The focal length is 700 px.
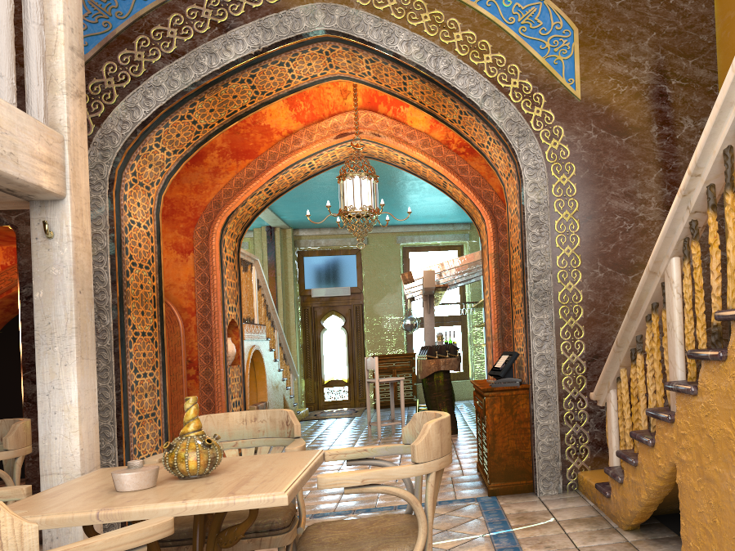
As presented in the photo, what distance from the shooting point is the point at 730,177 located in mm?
3109

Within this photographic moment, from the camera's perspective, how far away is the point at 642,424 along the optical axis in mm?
4480

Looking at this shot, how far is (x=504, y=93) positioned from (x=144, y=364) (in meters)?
4.23

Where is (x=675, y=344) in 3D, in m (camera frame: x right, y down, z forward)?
(1.78, 0.39, 3.79)

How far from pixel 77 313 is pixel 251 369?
25.5ft

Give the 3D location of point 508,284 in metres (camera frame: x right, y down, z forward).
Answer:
(1.94, 0.12, 9.66)

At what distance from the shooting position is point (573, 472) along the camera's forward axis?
628 cm

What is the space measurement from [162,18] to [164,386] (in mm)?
3469

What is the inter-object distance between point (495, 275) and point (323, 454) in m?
6.47

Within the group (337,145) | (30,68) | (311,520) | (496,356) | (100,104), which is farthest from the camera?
(337,145)

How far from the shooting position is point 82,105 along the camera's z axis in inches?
192

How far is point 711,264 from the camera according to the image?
329cm

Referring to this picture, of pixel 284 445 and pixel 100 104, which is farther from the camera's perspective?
pixel 100 104

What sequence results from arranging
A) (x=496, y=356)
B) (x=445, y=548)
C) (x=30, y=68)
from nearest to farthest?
(x=30, y=68) → (x=445, y=548) → (x=496, y=356)

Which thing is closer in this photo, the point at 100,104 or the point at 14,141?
the point at 14,141

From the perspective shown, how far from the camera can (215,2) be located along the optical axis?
6.94m

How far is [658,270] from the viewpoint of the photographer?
4031mm

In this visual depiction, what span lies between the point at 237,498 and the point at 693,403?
7.52 feet

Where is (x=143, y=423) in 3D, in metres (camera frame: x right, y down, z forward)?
(-2.00, 1.39, 7.09)

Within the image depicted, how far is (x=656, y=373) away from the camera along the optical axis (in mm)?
4193

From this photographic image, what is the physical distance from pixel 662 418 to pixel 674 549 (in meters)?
1.12

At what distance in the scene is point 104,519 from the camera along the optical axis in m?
2.61
